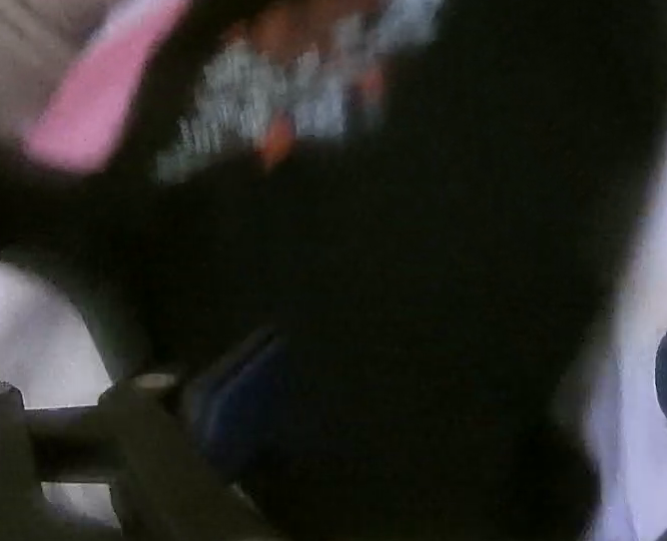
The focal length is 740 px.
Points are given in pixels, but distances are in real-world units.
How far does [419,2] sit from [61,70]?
824mm

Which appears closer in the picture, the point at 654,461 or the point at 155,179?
the point at 654,461

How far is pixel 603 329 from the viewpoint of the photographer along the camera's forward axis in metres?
0.183

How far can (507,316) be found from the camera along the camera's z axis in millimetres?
203

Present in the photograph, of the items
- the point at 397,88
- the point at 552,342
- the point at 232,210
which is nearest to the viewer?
the point at 552,342

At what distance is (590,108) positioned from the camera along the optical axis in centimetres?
22.3

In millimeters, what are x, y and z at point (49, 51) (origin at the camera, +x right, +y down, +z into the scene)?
(-421, -297, 985)

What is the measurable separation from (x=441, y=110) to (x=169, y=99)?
11.61 inches

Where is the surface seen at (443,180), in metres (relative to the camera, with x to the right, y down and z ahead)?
(0.038, -0.031, 0.253)

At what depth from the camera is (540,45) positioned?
255mm

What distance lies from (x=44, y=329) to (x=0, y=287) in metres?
0.162

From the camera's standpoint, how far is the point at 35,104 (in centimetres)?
114.5

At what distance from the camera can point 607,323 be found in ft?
0.598

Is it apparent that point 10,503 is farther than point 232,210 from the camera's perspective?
No

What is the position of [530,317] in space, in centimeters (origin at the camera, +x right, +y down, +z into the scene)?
(5.3, 1.4, 19.8)

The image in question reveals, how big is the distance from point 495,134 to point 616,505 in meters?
0.141

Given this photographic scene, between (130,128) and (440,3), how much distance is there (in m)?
0.302

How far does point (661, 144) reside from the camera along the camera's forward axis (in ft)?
0.650

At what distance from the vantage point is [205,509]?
2.74 inches

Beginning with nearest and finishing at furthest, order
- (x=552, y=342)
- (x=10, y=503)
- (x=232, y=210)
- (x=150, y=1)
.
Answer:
(x=10, y=503) → (x=552, y=342) → (x=232, y=210) → (x=150, y=1)

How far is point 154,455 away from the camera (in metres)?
0.078

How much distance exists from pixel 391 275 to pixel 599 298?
78 mm

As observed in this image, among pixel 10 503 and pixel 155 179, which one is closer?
pixel 10 503
